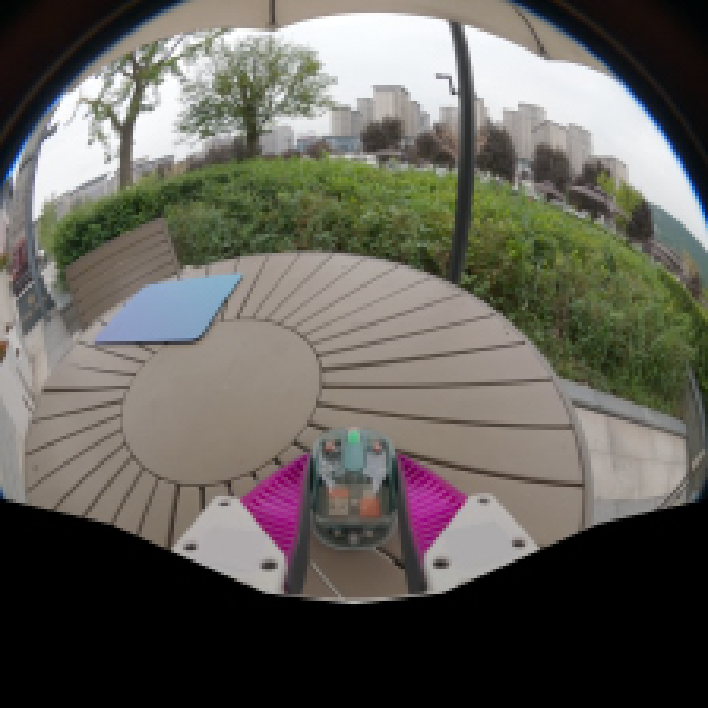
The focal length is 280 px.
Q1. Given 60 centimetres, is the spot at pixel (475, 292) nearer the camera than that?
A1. no

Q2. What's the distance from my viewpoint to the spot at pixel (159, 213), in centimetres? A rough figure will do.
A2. 239 centimetres

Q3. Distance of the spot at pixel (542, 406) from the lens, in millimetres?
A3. 244 millimetres

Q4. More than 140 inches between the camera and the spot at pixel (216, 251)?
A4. no

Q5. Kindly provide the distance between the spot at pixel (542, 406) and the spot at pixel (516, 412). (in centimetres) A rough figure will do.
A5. 4 centimetres

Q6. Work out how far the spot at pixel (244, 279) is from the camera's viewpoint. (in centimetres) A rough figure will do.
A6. 47 centimetres

